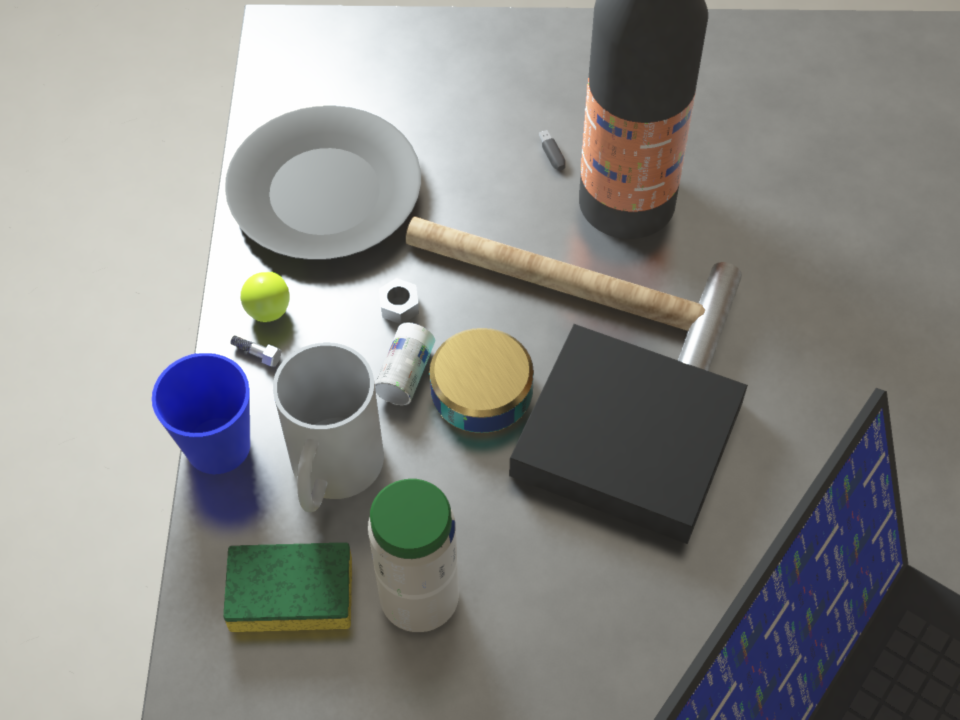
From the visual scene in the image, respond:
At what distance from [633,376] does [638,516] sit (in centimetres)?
11.9

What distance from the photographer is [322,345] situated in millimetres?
1098

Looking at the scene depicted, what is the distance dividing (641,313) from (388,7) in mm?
440

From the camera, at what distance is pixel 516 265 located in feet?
4.099

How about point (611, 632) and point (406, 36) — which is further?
point (406, 36)

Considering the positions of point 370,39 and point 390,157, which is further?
point 370,39

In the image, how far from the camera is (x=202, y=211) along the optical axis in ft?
7.312

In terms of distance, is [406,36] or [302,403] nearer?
[302,403]

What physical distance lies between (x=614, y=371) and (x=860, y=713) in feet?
1.065

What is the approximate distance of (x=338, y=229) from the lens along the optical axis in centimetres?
129.4

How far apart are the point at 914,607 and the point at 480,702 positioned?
334 mm

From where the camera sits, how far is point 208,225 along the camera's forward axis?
2214 mm

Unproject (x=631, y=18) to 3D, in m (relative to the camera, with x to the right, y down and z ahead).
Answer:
(0.113, -0.255, 1.085)

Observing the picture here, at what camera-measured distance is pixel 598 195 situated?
125.8 cm

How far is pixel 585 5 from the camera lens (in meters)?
2.454

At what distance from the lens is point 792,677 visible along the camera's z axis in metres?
0.990

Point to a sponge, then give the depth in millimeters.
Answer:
[288, 587], 1088 millimeters

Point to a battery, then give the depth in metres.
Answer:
(404, 364), 1.185 metres

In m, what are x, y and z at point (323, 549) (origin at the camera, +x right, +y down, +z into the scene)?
(-0.119, 0.144, 1.104)
